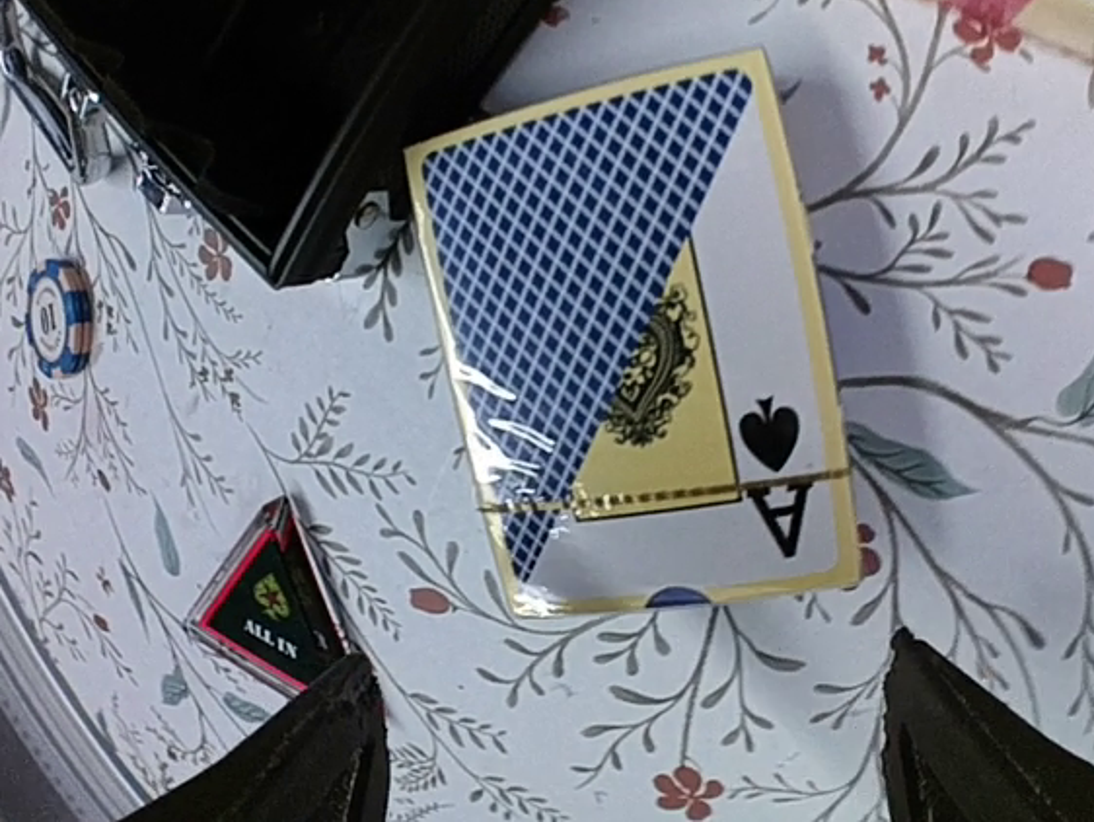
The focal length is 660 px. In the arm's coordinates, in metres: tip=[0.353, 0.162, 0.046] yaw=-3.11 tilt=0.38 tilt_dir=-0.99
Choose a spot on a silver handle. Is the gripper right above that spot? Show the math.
Silver handle: at (67, 115)
Going straight down, the gripper lands at: (655, 628)
Gap right in the image: about -0.153 m
Gap up in the image: about 0.113 m
Image right, in the arm's axes = (cos(yaw), sin(yaw)) = (cos(-3.11), sin(-3.11)) = (-1.000, -0.032)
Image up, in the arm's axes = (-sin(yaw), cos(yaw)) = (0.032, -1.000)
Move = gap right * image right + gap up * image up = -0.153 * (-1.000, -0.032) + 0.113 * (0.032, -1.000) = (0.157, -0.108) m
Goal = tip + move = (0.353, 0.162) + (0.157, -0.108) = (0.510, 0.054) m
Length of the move = sqrt(0.157^2 + (-0.108)^2) = 0.191 m
Lined up (within 0.02 m)? 0.191 >= 0.02, so no
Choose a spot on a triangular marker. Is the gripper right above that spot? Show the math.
Triangular marker: at (265, 612)
Going straight down, the gripper lands at: (655, 628)
Gap right in the image: about -0.109 m
Gap up in the image: about -0.023 m, after correcting for the viewing angle (in raw pixels, the point is above the landing spot)
Image right, in the arm's axes = (cos(yaw), sin(yaw)) = (cos(-3.11), sin(-3.11)) = (-1.000, -0.032)
Image up, in the arm's axes = (-sin(yaw), cos(yaw)) = (0.032, -1.000)
Move = gap right * image right + gap up * image up = -0.109 * (-1.000, -0.032) + (-0.023) * (0.032, -1.000) = (0.108, 0.026) m
Goal = tip + move = (0.353, 0.162) + (0.108, 0.026) = (0.461, 0.188) m
Length of the move = sqrt(0.108^2 + 0.026^2) = 0.111 m
Lined up (within 0.02 m)? 0.111 >= 0.02, so no
